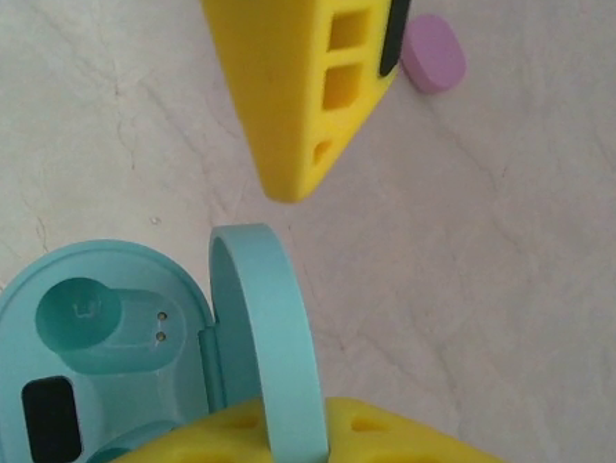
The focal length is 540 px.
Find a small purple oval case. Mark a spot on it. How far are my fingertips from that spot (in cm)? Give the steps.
Where the fingertips would meet: pixel (306, 426), depth: about 9.3 cm
Small purple oval case: pixel (434, 55), depth: about 41.0 cm
Forward = object depth - fingertip depth = 41.0 - 9.3 = 31.7 cm
Right of the fingertips: about 10.2 cm
Down from the fingertips: about -16.1 cm
Total distance = sqrt(forward^2 + right^2 + down^2) = sqrt(31.7^2 + 10.2^2 + (-16.1)^2) = 37.0 cm
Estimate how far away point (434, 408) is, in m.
0.414
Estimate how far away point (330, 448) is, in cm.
7.2
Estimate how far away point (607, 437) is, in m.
0.462
